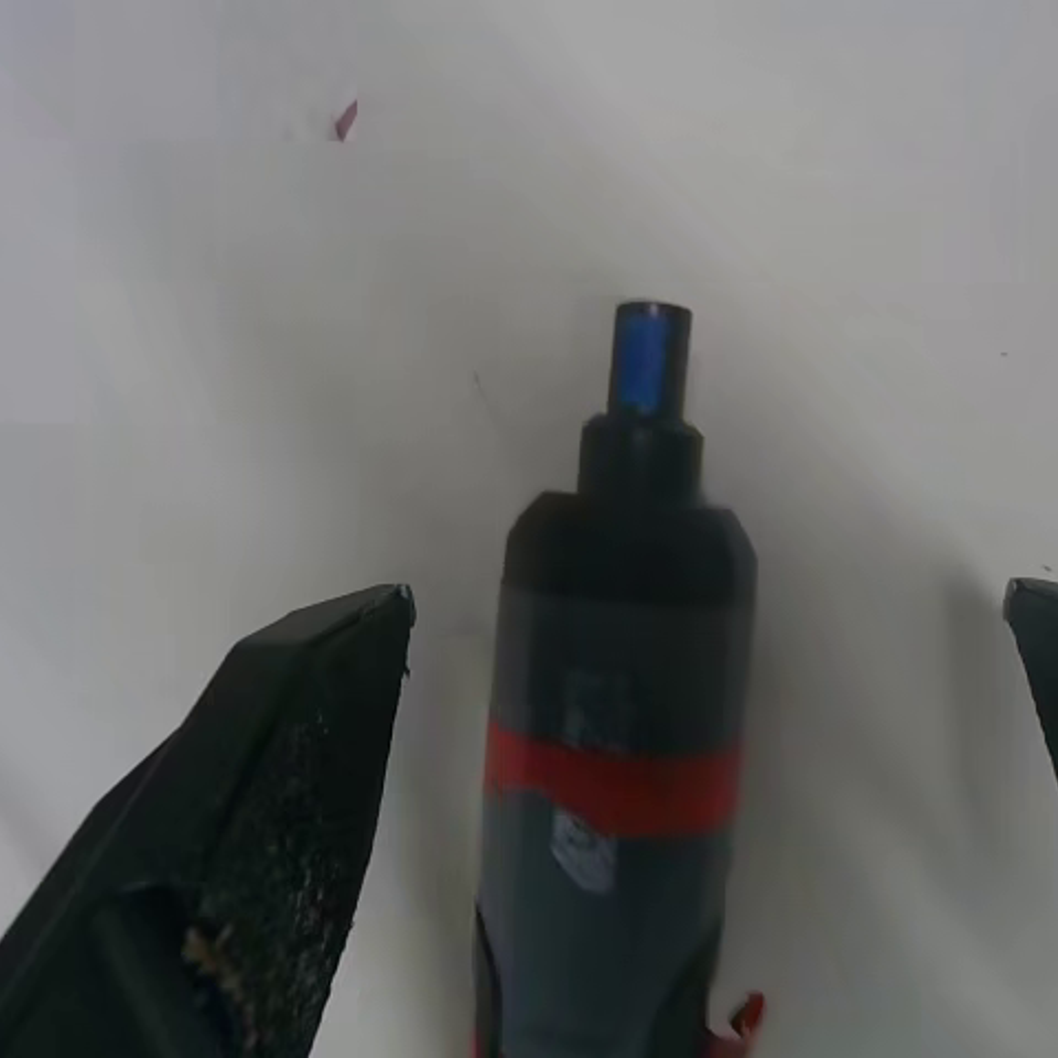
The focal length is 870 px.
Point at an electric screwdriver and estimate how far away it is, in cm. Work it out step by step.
Position in the image: (618, 730)
Opposite edges: (492, 679), (748, 681)
Size in the image = √((748 − 492)² + (681 − 679)²) = 256 px
Real size ≈ 3.2 cm
Depth = focal length × real size ÷ size in the image = 870 × 3.2 ÷ 256 = 10.9 cm
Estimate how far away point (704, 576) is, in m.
0.10
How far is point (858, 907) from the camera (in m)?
0.12
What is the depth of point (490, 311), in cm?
13.1
